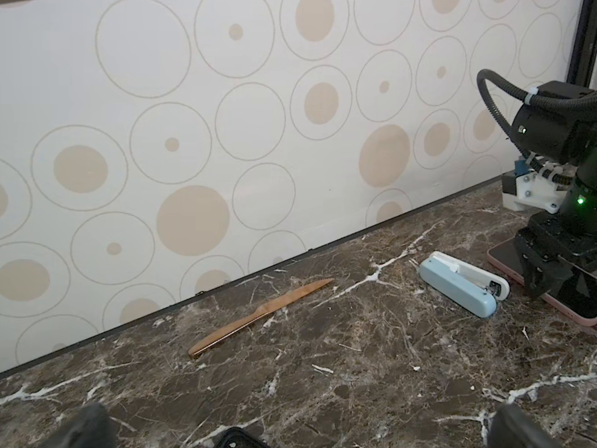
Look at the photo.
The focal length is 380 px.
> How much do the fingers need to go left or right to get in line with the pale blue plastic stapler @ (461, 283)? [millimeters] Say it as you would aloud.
right two hundred eight millimetres
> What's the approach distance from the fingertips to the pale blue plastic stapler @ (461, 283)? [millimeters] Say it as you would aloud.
three hundred twenty-three millimetres
